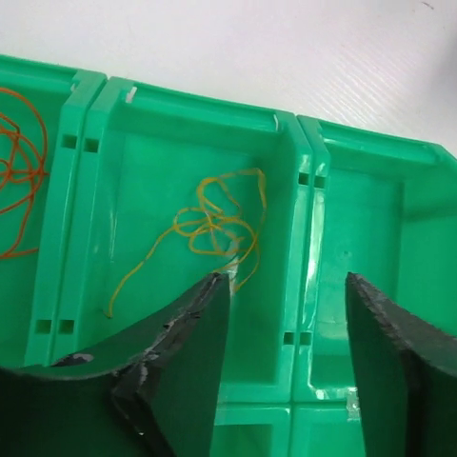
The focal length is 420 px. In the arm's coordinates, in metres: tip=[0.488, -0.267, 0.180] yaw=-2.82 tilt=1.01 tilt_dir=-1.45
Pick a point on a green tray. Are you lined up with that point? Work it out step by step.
Green tray: pixel (1, 327)
Going straight down, the gripper lands at: (225, 279)
Gap right in the picture ≈ -0.136 m
Gap up in the picture ≈ -0.031 m
Picture right, in the arm's axes = (cos(yaw), sin(yaw)) = (cos(-2.82), sin(-2.82)) = (-0.949, -0.316)
Picture up, in the arm's axes = (-sin(yaw), cos(yaw)) = (0.316, -0.949)
Move = gap right × picture right + gap up × picture up = -0.136 × (-0.949, -0.316) + (-0.031) × (0.316, -0.949) = (0.119, 0.072) m
New position = tip + move = (0.488, -0.267) + (0.119, 0.072) = (0.607, -0.195) m
Length of the move = √(0.119² + 0.072²) = 0.139 m
Lined up (within 0.02 m)? 0.139 ≥ 0.02, so no
